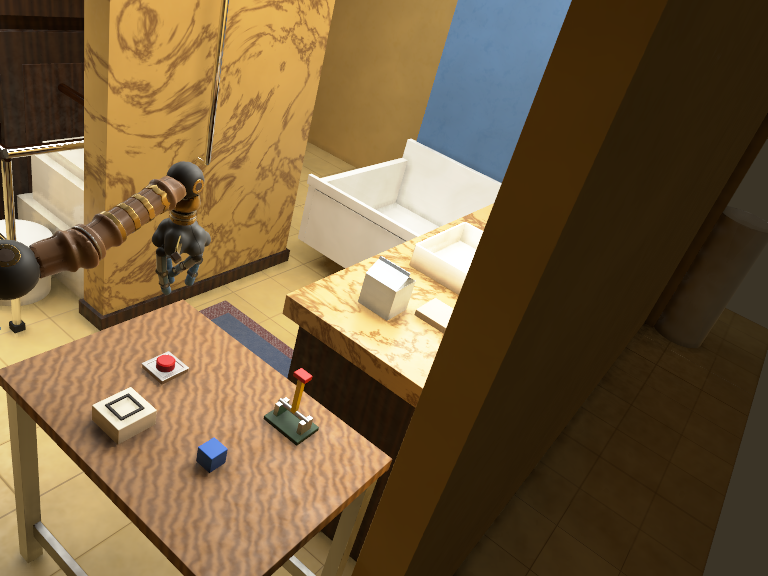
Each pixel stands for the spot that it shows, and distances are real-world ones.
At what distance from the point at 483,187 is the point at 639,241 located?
2.422 m

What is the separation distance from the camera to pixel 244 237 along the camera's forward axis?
356.7 centimetres

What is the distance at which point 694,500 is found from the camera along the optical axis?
3.093m

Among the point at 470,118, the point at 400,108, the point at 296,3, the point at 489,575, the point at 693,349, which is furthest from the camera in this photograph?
the point at 400,108

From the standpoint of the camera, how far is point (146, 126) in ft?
8.719

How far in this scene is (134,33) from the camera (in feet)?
7.877

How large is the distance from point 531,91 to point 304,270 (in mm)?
1800

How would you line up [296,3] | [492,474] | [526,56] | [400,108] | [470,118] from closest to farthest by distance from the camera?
[492,474]
[296,3]
[526,56]
[470,118]
[400,108]

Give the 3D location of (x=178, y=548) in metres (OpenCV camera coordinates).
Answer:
(-0.447, 0.567, 1.349)

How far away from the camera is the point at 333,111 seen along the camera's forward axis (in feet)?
18.435

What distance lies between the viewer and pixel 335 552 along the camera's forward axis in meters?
1.904

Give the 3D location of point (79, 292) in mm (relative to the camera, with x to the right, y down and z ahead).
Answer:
(-1557, 23, 3171)

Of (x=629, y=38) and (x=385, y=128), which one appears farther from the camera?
(x=385, y=128)

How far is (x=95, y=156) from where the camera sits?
2.620m

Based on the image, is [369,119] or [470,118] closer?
[470,118]

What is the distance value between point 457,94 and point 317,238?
136.2 centimetres

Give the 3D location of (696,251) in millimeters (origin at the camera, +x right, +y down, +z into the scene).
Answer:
(2115, -247, 4196)

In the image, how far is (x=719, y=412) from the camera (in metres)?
3.814

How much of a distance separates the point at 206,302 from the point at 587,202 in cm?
277.4

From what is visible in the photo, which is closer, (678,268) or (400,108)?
(678,268)

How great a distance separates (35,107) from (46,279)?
2.823 feet

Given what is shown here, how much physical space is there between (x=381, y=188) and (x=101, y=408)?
305.1 cm

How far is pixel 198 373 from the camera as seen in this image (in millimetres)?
1810
